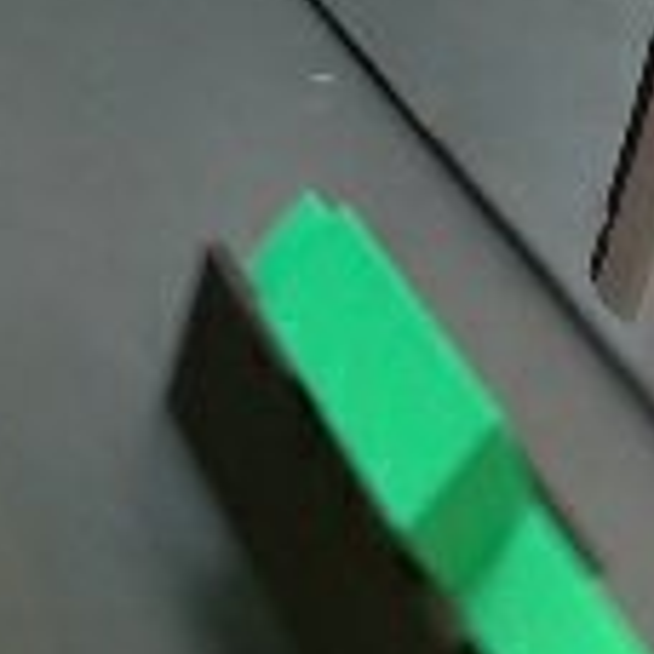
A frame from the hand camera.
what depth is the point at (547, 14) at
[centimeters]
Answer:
51.3
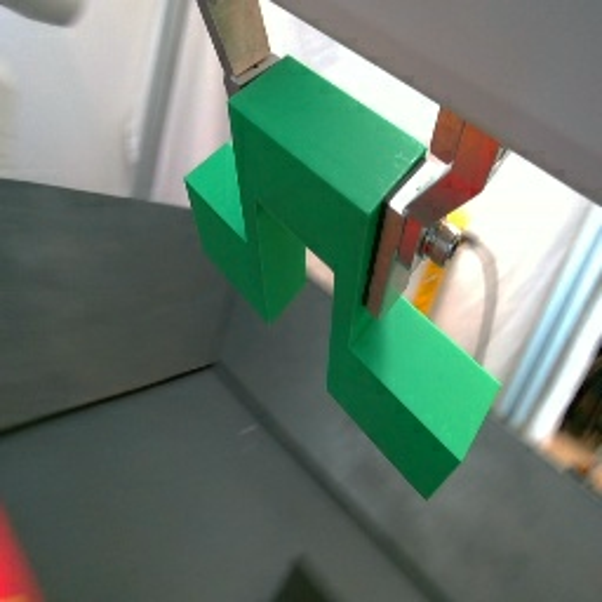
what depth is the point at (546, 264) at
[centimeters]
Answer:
55.0
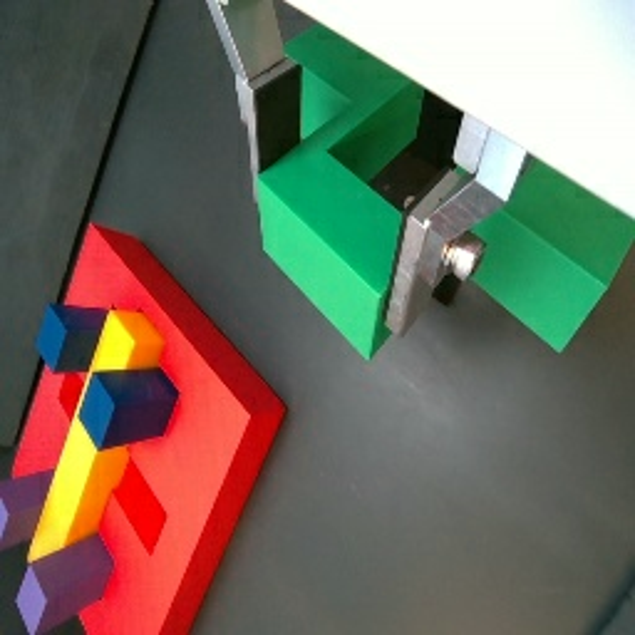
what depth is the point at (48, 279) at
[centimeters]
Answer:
46.4
